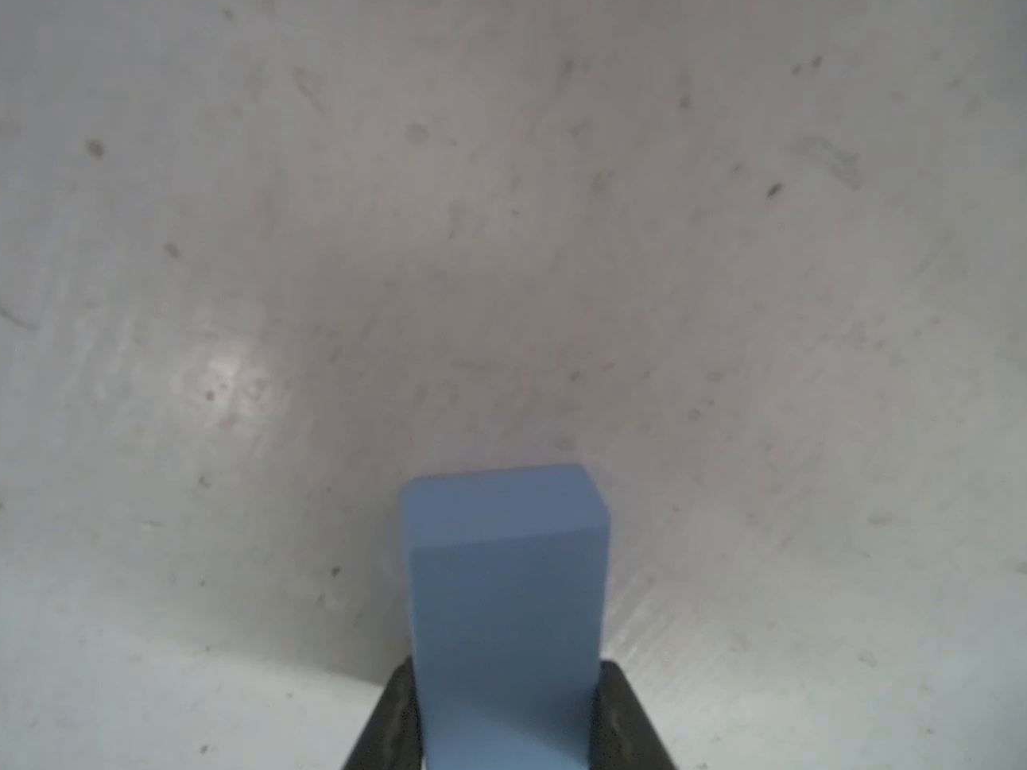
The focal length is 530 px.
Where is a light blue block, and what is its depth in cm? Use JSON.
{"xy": [505, 535], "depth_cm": 7.1}
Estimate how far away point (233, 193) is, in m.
0.065
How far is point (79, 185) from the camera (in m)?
0.062
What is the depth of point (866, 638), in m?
0.110
